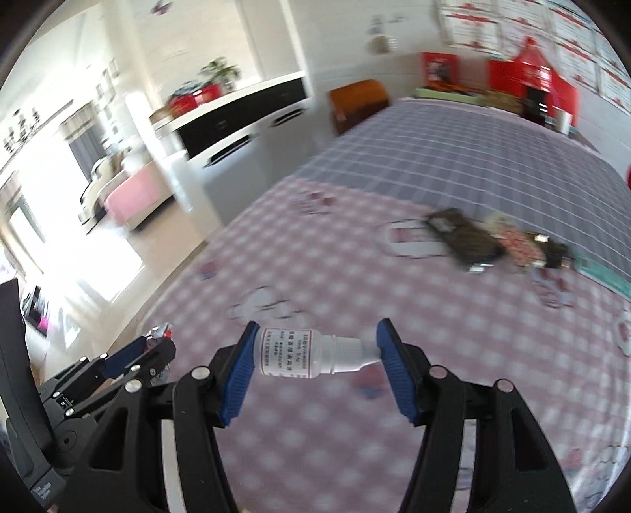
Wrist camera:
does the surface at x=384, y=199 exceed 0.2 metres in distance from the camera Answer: Yes
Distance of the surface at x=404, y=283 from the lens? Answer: 0.199 metres
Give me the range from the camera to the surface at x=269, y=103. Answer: 1.031 metres
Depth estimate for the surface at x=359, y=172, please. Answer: 0.343 metres
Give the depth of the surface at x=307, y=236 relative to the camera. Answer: 0.268 metres
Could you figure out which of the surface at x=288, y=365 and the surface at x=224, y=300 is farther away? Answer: The surface at x=224, y=300
